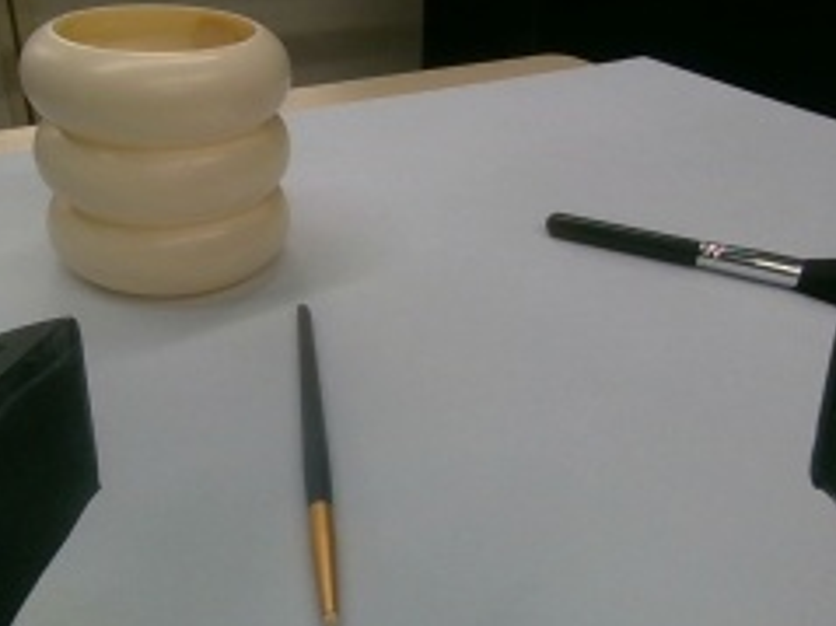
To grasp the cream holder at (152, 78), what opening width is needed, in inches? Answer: My estimate is 3.8 inches.
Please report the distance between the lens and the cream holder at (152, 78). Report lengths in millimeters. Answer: That's 264 millimeters.
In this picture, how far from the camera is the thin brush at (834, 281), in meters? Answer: That's 0.341 meters.
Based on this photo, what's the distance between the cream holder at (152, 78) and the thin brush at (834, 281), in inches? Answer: Close to 12.0 inches.
